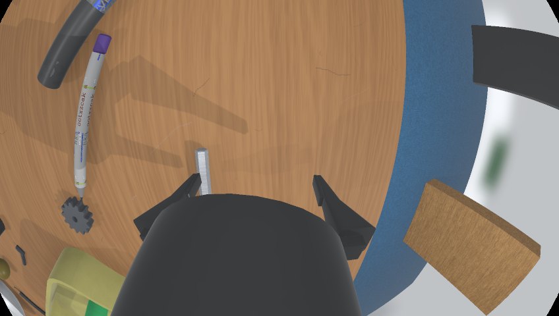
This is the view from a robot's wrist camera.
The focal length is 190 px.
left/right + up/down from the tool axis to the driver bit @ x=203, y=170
left by 3.3 centimetres, up by 0.4 centimetres
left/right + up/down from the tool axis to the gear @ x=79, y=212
left by 13.6 centimetres, down by 1.2 centimetres
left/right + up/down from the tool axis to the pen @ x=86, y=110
left by 10.1 centimetres, up by 5.5 centimetres
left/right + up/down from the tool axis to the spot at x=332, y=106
right by 5.4 centimetres, up by 3.3 centimetres
